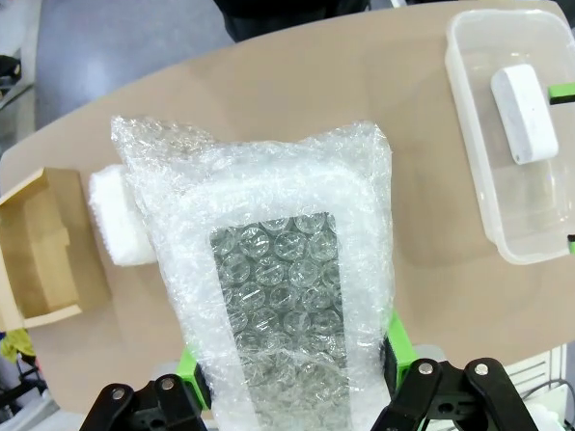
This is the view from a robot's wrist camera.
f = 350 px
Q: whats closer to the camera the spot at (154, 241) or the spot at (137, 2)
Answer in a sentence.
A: That would be the spot at (154, 241).
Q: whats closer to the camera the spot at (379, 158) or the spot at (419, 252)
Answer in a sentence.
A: That would be the spot at (379, 158).
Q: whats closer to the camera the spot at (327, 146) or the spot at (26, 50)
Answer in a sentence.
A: That would be the spot at (327, 146).
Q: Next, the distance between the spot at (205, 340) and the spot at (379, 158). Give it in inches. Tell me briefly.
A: About 3.3 inches, straight-line.
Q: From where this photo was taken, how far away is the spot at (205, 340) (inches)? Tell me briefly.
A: About 4.2 inches from the camera.
